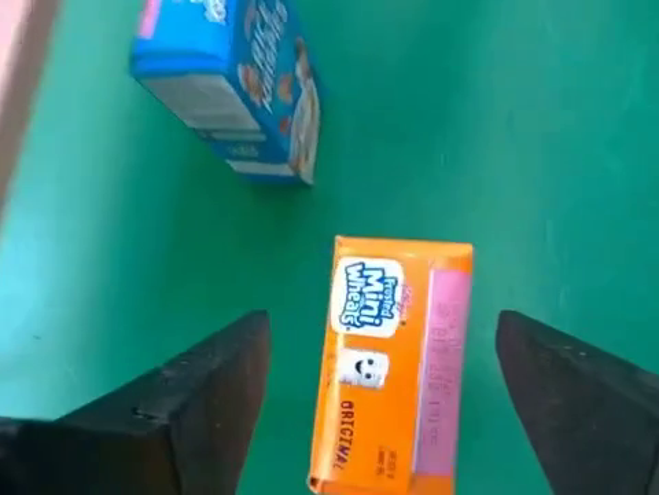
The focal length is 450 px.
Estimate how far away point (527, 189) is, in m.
0.248
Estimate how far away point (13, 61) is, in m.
0.141
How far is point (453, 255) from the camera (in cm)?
12.5
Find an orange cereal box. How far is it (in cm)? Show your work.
Location: (391, 365)
Edges: (322, 362), (460, 374)
Size in pixels = √((460 − 322)² + (374 − 362)²) = 139 px
True size ≈ 3.7 cm
Distance = focal length × true size ÷ size in pixels = 450 × 3.7 ÷ 139 = 12.0 cm
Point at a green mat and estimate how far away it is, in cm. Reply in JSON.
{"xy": [560, 151], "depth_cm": 24.9}
